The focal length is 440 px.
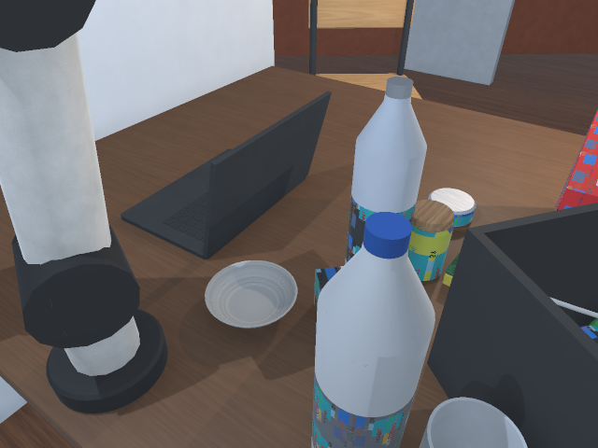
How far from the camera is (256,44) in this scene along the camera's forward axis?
4.678ft

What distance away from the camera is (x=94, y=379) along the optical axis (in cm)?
50.2

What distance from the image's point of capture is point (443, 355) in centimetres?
51.7

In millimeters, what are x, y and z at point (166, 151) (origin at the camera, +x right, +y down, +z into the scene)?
(-309, -169, 1020)

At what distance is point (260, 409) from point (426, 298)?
291mm

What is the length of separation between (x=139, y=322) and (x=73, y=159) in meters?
0.274

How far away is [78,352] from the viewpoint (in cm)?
47.9

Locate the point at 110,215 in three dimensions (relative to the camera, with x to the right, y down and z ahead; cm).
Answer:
(-35.3, -1.7, 81.8)

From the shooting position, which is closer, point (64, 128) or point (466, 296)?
point (64, 128)

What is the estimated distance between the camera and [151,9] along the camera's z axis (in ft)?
3.501

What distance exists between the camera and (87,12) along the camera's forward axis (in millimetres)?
300

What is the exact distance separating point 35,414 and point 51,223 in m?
1.019

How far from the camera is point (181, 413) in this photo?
0.506 metres

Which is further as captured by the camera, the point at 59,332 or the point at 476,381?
the point at 476,381

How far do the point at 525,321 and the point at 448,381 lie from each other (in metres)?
0.179

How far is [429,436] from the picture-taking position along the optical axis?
37.7cm

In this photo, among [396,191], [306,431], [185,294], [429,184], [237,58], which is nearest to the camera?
[306,431]
